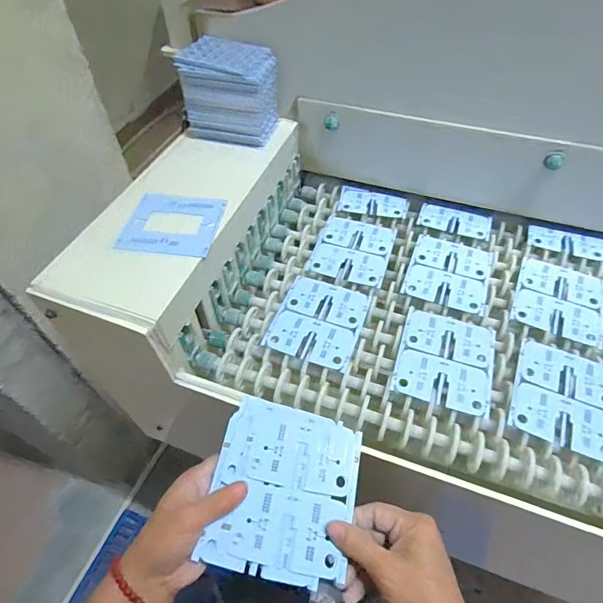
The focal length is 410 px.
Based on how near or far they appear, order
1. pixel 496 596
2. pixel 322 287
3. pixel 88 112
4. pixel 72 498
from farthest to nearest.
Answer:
pixel 72 498 > pixel 496 596 > pixel 88 112 > pixel 322 287

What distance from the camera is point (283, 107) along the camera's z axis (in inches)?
24.35

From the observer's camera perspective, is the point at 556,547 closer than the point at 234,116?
No

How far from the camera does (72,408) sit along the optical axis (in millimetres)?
974

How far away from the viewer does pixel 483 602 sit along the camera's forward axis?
44.15 inches

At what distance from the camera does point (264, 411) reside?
40.5 cm

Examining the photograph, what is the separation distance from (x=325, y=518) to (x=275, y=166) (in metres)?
0.44

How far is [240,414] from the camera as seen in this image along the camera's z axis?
0.41 m

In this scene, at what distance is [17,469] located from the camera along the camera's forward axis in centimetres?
129.3

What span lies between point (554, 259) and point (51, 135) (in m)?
0.80

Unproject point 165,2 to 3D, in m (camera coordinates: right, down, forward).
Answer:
(-0.202, -0.445, 0.611)

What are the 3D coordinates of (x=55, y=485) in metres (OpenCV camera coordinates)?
(-0.803, 0.598, 1.338)

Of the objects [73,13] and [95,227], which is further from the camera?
[73,13]

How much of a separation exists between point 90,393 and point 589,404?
101.0 cm

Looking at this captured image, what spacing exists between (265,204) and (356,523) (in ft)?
1.36

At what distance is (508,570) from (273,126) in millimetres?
1261

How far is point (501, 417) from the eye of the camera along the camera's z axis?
436mm

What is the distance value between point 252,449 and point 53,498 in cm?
132.5

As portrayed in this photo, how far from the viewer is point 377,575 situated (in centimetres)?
30.9

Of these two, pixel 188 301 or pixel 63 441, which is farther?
pixel 63 441

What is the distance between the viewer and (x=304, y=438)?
384 mm

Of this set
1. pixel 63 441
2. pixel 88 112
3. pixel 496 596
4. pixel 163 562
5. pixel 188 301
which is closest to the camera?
pixel 163 562

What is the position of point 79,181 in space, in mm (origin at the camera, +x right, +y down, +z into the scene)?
(-394, -212, 726)
